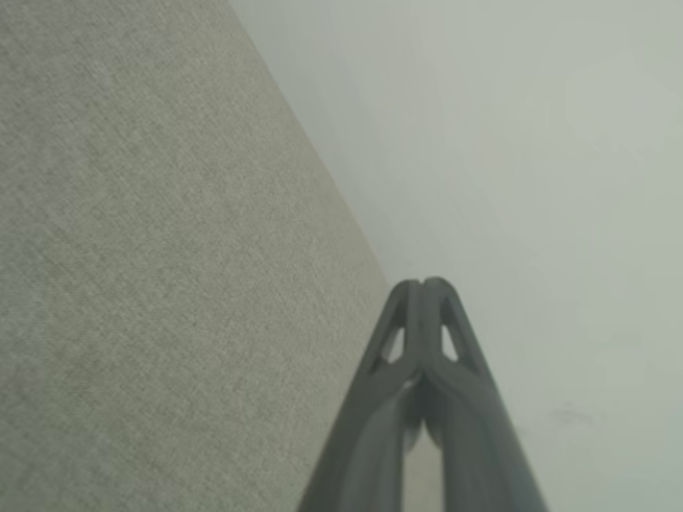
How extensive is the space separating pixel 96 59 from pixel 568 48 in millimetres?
476

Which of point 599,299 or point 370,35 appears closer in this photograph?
point 370,35

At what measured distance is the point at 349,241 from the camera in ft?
1.323

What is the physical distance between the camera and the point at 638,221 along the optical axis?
61.5 cm

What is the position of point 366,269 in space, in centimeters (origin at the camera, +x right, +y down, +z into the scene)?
(2.1, 1.0, 41.6)

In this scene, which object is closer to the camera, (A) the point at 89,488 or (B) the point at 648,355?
(A) the point at 89,488

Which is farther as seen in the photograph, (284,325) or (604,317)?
(604,317)

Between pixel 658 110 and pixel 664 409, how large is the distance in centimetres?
54.7

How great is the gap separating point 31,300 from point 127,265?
40 millimetres

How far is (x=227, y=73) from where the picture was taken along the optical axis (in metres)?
0.325

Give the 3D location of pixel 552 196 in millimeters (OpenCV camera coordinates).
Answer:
(272, -79, 625)

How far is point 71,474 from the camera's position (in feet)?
0.573

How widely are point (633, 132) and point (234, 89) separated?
1.544 ft

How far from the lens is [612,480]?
932 millimetres

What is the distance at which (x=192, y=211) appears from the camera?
10.15 inches

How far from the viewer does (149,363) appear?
211 mm

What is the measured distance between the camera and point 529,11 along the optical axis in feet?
1.687

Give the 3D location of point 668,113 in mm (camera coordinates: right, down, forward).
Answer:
(379, -169, 533)

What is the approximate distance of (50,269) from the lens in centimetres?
18.9

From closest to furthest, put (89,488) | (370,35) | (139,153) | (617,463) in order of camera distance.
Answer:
1. (89,488)
2. (139,153)
3. (370,35)
4. (617,463)

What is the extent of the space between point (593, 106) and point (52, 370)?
1.878ft

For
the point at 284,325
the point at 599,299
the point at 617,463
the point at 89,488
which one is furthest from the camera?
the point at 617,463

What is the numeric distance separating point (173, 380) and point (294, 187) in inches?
6.62
